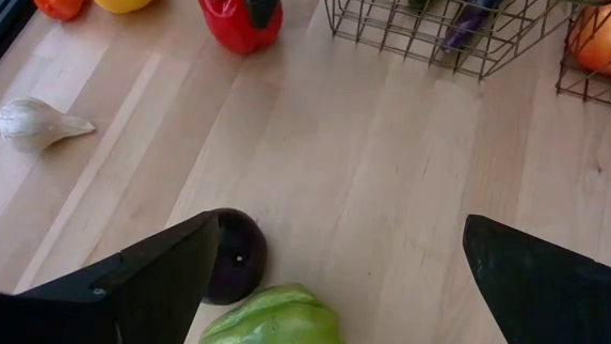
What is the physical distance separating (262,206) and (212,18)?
0.546 ft

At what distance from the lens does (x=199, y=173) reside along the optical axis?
0.998ft

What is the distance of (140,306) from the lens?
0.072m

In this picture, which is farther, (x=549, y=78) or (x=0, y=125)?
(x=549, y=78)

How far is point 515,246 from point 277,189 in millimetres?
229

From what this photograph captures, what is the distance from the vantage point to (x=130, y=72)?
33.8 cm

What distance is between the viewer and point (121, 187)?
0.301 metres

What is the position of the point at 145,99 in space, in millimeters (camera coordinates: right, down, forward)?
(-153, -69, 327)

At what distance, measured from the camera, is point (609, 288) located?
0.203 feet

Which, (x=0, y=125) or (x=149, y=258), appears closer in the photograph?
(x=149, y=258)

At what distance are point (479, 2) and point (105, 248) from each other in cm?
40.4

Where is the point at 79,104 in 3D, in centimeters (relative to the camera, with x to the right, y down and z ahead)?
(-21.7, -6.5, 32.7)

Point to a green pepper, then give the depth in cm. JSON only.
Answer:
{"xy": [273, 324], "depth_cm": 21.8}

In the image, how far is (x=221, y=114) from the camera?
32.2 cm

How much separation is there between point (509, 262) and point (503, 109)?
28.7 centimetres

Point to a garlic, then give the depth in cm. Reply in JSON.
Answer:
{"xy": [33, 121], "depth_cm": 27.6}

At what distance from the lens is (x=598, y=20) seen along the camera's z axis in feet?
0.979

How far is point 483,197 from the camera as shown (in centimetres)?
29.7

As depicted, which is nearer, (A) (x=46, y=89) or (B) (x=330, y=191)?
(B) (x=330, y=191)
